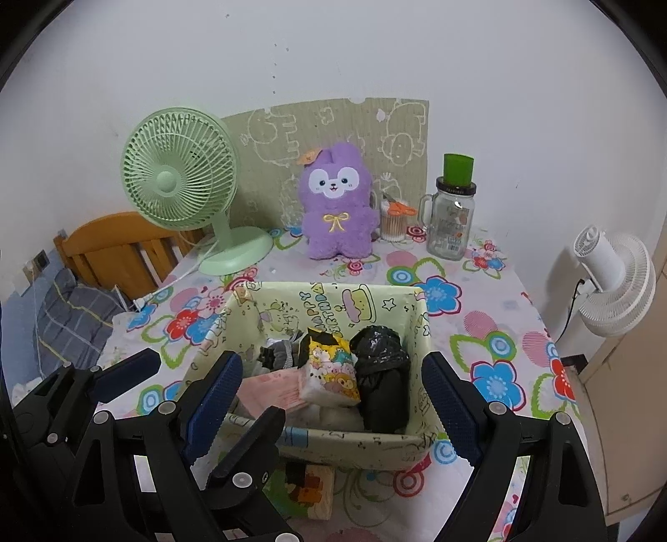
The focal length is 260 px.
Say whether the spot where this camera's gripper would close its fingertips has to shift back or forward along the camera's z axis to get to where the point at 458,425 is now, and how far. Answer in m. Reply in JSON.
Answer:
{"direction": "back", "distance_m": 0.058}

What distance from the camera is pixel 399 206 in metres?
0.446

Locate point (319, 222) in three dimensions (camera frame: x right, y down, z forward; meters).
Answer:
(-0.021, -0.111, 0.439)

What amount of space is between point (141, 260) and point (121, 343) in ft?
1.617

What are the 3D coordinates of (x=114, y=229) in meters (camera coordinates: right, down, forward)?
(-0.709, -0.182, 0.600)

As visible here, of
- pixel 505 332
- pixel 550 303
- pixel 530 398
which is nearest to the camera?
pixel 530 398

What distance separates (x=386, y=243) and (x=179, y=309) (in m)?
0.412

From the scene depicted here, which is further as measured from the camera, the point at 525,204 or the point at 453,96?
the point at 525,204

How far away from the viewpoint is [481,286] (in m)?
0.376

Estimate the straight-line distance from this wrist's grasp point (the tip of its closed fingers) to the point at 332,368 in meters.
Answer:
0.090

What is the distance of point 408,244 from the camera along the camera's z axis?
1.600 ft

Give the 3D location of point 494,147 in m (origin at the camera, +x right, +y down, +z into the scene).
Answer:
(0.347, -0.295, 0.407)

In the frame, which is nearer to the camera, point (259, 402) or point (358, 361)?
point (259, 402)

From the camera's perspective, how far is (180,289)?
444 millimetres

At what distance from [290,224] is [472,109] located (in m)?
0.491

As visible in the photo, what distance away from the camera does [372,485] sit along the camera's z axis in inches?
7.16

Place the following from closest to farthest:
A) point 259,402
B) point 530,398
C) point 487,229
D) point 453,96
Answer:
point 259,402 → point 530,398 → point 453,96 → point 487,229

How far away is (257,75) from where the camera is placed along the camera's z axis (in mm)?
373

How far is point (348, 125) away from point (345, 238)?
23.5 centimetres

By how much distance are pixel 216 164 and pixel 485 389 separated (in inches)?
18.09

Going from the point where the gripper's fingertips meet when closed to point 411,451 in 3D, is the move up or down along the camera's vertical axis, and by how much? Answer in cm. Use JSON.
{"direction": "down", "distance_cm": 7.0}

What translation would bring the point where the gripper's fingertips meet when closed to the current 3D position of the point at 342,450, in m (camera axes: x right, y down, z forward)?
(0.006, 0.072, 0.015)

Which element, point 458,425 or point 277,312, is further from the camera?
point 277,312

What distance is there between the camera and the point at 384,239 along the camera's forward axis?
0.510 metres

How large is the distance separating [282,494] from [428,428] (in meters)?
0.136

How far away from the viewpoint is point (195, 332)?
35.4cm

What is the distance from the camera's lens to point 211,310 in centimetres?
39.0
